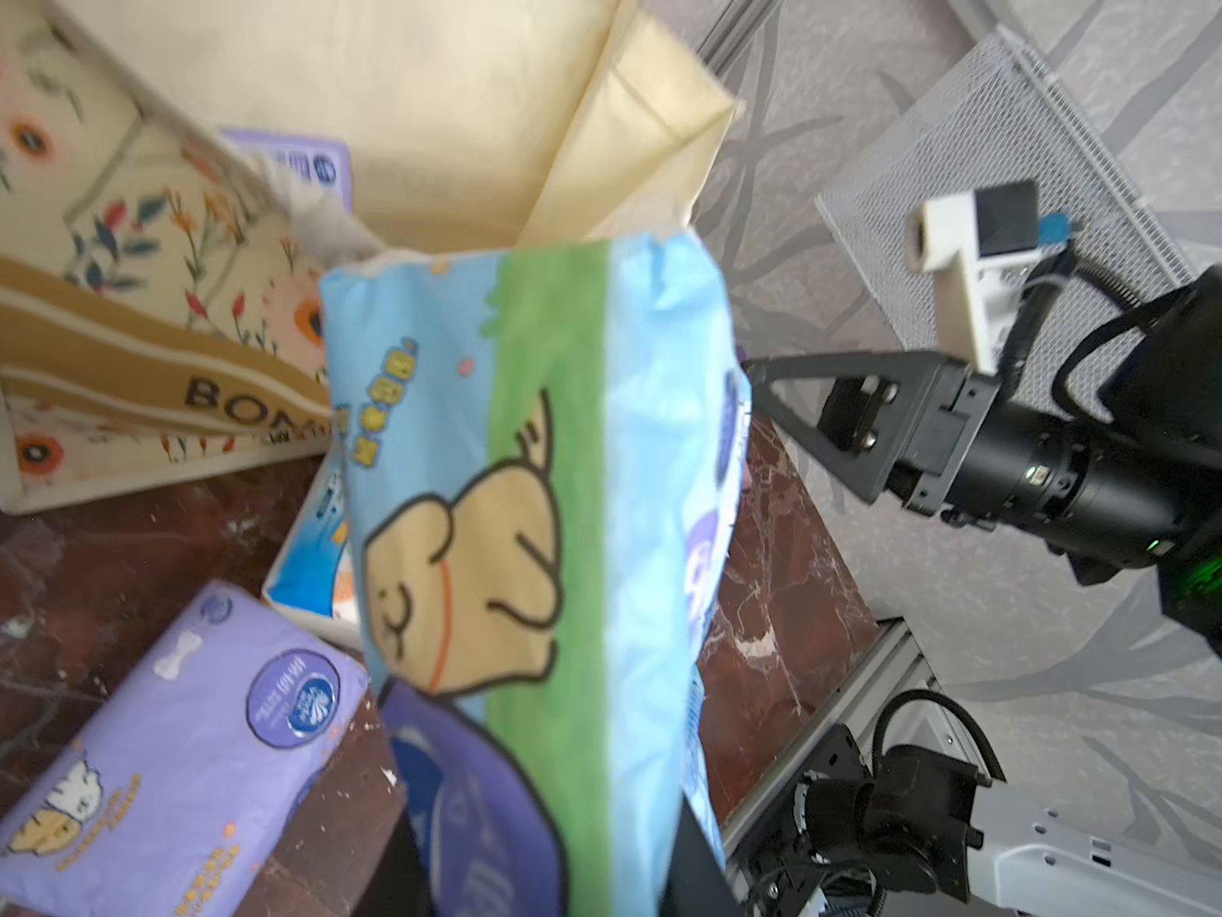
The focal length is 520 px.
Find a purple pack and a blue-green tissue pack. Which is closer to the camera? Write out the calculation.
Purple pack: pixel (133, 844), depth ≈ 23.0 cm
Blue-green tissue pack: pixel (538, 377), depth ≈ 5.3 cm
Comparison: 5.3 < 23.0
Closer to the camera: blue-green tissue pack
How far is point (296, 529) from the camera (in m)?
0.31
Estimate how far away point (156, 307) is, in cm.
20.5
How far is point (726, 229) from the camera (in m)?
0.76
